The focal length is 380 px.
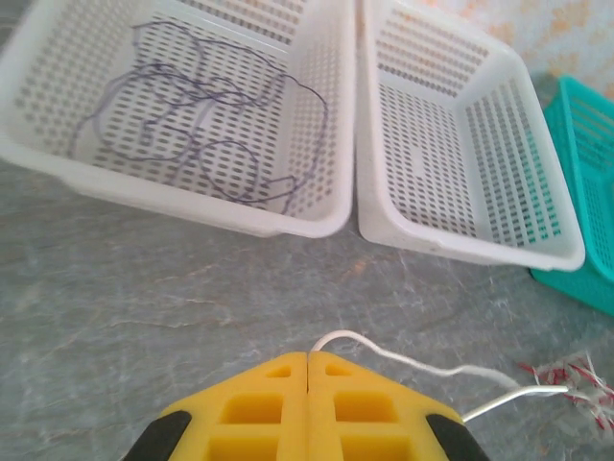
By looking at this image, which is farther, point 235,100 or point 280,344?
point 235,100

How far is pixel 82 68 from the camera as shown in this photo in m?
0.317

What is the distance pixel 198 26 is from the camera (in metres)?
0.461

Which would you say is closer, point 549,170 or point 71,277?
point 71,277

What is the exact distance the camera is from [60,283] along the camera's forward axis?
0.996ft

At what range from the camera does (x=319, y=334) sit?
37.0 centimetres

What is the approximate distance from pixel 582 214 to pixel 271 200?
1.194ft

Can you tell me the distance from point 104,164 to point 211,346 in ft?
0.639

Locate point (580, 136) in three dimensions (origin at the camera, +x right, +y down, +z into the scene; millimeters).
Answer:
(476, -161, 638)

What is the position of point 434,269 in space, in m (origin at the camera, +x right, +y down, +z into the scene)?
(0.160, 0.046, 0.458)

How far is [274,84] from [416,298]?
1.023 ft

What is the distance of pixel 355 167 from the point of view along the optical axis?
427 millimetres

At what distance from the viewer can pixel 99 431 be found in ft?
0.902

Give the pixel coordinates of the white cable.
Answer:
[418, 365]

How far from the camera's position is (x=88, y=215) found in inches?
13.10

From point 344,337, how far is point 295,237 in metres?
0.114

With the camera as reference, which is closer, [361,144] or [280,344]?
[280,344]

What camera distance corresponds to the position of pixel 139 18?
0.415 m
